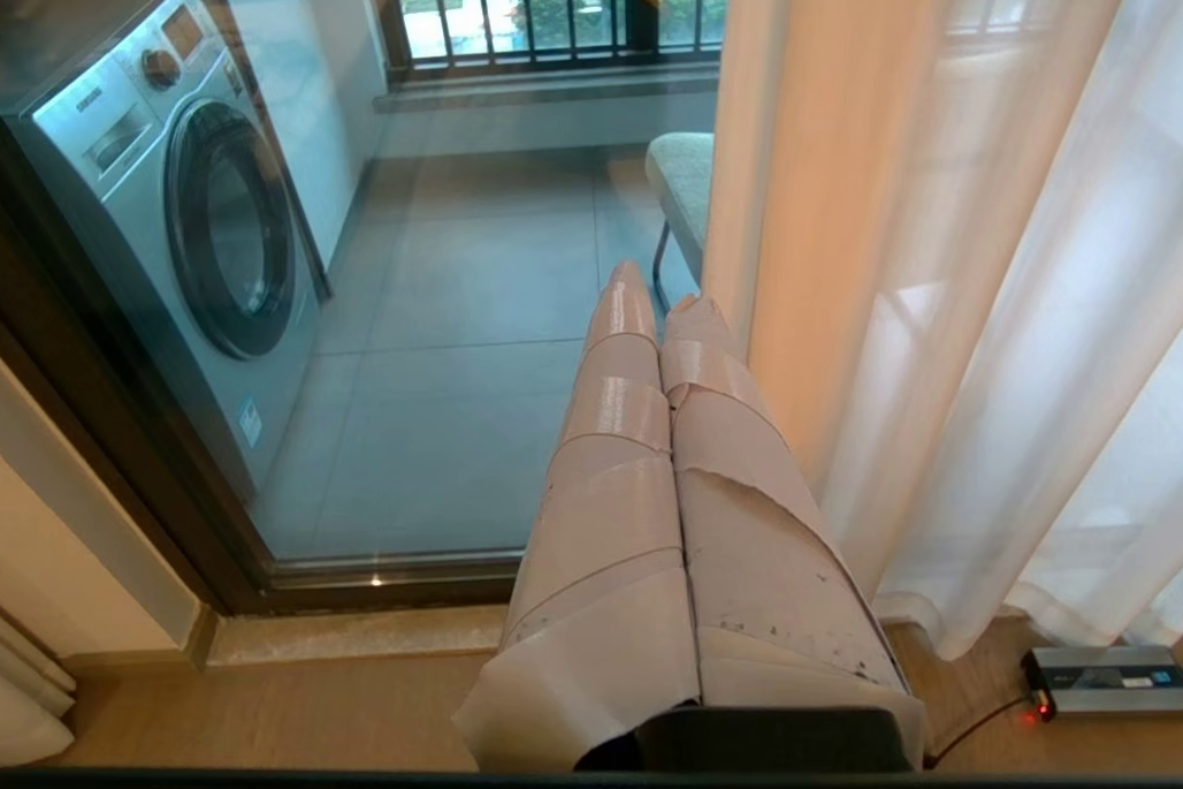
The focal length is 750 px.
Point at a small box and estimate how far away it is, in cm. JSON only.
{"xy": [1109, 681], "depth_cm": 116.7}
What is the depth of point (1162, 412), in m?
0.882
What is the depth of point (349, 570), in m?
1.322
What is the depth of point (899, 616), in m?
1.269
